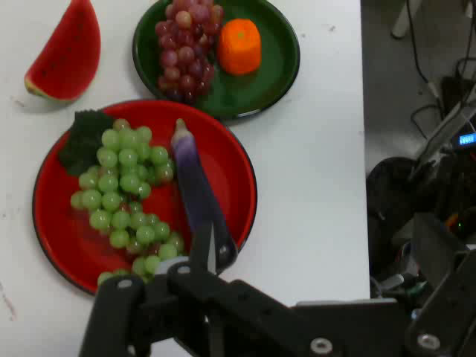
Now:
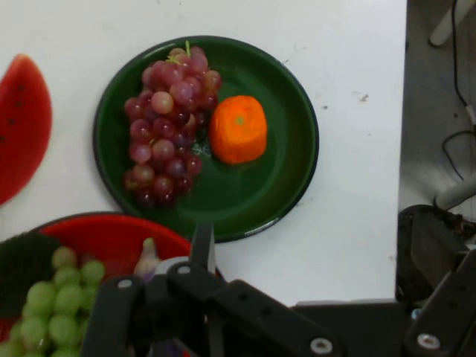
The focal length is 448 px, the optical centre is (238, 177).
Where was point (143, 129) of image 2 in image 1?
[170, 39]
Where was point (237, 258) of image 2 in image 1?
[245, 137]
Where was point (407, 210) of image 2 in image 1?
[383, 160]
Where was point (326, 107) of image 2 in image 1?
[304, 35]
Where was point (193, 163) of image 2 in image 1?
[207, 69]
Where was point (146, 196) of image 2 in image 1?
[175, 92]
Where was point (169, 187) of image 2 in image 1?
[191, 83]
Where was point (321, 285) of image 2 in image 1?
[310, 152]
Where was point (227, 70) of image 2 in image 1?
[226, 11]
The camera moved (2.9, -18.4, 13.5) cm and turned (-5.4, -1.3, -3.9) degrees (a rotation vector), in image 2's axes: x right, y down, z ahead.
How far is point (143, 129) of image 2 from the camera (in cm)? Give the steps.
Same point in image 1: (170, 39)
Lens distortion: small
Without the rotation = (170, 39) rotated by (5.4, 1.3, 3.9) degrees = (189, -12)
Disparity in y = -12 − 129 = -141 px
Pixels from centre = -12 − 177 = -189 px
Depth = (focal length × move down − pixels from centre × move ahead) / disparity = (448 × (-18.4) − (-189) × 13.5) / (-141) = (-8243.2 − (-2551.5)) / (-141) = -5691.7 / (-141) = 40.4 cm
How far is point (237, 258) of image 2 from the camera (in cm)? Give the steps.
Same point in image 1: (245, 137)
Lens distortion: small
Without the rotation = (245, 137) rotated by (5.4, 1.3, 3.9) degrees = (260, 95)
Disparity in y = 95 − 258 = -163 px
Pixels from centre = 95 − 177 = -82 px
Depth = (focal length × move down − pixels from centre × move ahead) / disparity = (448 × (-18.4) − (-82) × 13.5) / (-163) = (-8243.2 − (-1107)) / (-163) = -7136.2 / (-163) = 43.8 cm
